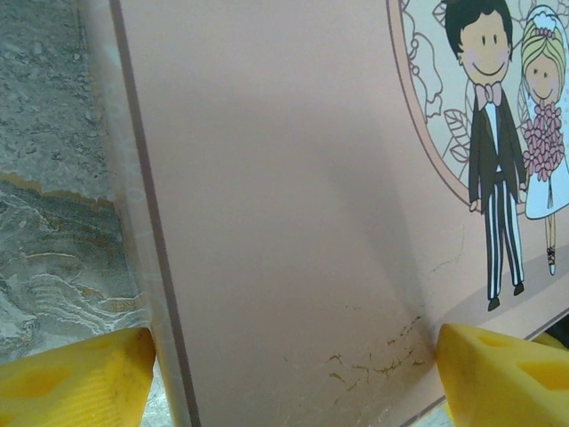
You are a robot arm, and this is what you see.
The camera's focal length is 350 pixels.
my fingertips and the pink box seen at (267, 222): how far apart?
About 41 mm straight-line.
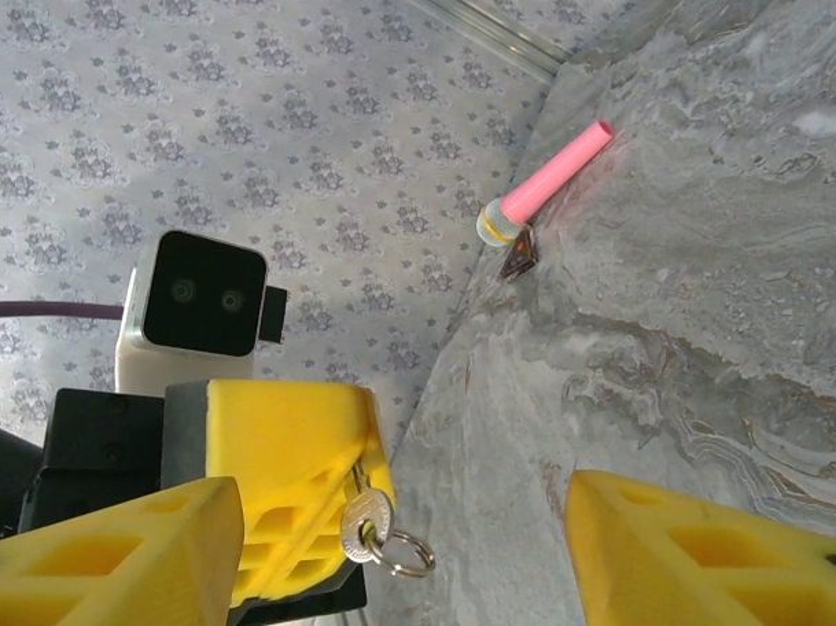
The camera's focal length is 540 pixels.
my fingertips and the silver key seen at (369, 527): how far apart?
About 24 mm straight-line.
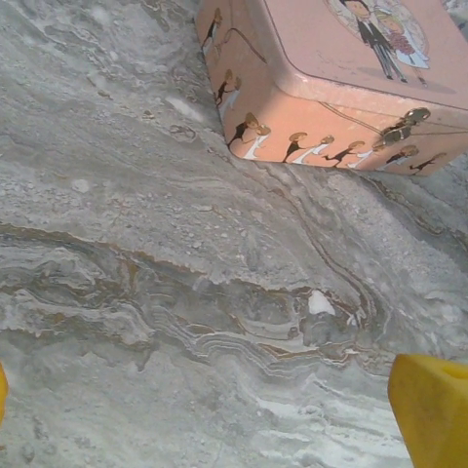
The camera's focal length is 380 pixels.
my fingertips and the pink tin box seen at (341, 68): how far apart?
About 238 mm straight-line.
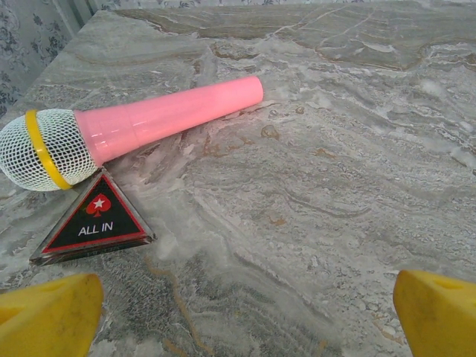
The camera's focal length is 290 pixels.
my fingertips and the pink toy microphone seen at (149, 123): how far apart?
About 139 mm straight-line.
